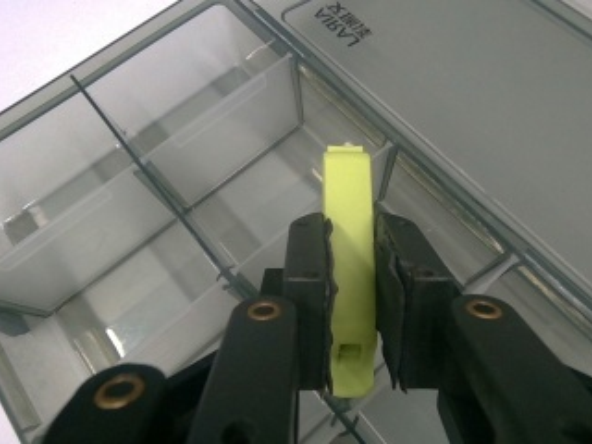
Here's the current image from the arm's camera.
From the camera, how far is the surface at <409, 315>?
0.072 meters

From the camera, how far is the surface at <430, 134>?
0.163 meters

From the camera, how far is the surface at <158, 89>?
0.170 meters

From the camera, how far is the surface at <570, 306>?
0.133 meters

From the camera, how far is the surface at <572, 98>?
0.165 meters

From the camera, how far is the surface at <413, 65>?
0.175 meters

